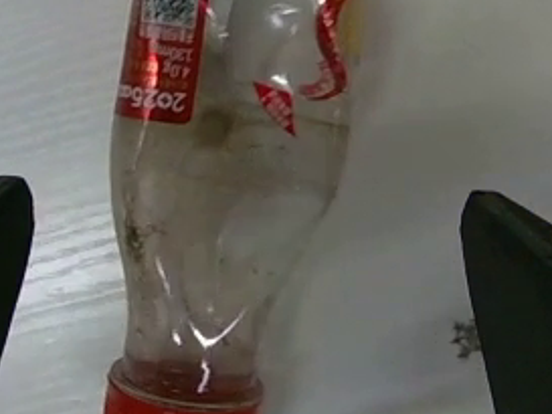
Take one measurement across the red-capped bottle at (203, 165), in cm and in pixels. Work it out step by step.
Real span ≈ 5.6 cm
Opposite edges: (113, 150), (336, 189)
Span in the image = √((336 - 113)² + (189 - 150)²) = 226 px
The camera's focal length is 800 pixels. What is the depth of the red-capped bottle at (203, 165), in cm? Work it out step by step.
Distance = focal length × real span / span in the image = 800 × 5.6 / 226 = 19.8 cm
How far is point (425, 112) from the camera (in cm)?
22.8
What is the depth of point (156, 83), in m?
0.185
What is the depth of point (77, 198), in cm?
23.2
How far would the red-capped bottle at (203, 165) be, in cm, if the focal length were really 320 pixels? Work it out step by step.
Distance = focal length × real span / span in the image = 320 × 5.6 / 226 = 7.9 cm
